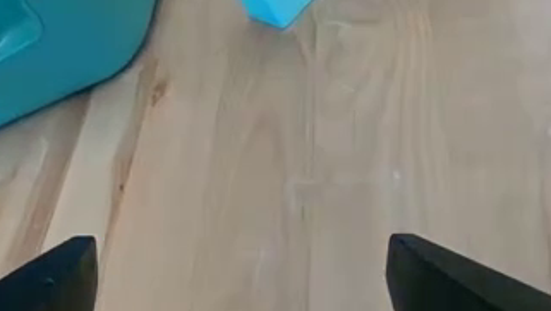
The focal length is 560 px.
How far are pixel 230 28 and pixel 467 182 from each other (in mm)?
155

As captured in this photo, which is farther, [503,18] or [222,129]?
[222,129]

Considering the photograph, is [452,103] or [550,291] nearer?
[550,291]

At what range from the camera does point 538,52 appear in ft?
0.627

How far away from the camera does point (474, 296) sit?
83 millimetres

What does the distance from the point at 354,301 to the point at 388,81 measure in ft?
0.280

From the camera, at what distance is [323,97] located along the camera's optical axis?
0.225 metres

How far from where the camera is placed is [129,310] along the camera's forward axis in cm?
20.7

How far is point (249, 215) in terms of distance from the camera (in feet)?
0.681

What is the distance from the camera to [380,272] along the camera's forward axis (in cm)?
17.1

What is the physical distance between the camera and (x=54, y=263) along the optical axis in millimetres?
85

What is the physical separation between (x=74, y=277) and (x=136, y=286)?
133 millimetres

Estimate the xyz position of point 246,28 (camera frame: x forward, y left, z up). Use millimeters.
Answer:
(280, 15, 63)

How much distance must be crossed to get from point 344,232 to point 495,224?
4.4 cm

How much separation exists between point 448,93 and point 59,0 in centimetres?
18.6

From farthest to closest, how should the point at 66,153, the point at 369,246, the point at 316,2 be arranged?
the point at 66,153
the point at 316,2
the point at 369,246

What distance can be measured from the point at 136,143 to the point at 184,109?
3.0 cm

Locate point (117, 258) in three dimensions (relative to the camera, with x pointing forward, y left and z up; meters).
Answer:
(0.227, 0.066, -0.043)

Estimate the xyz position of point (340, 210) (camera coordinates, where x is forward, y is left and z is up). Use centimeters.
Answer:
(19.0, -2.1, -1.8)

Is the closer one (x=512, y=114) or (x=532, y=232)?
(x=532, y=232)

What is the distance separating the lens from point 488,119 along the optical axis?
18.5cm

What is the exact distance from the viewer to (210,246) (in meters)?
0.207

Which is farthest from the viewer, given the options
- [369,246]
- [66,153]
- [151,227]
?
[66,153]
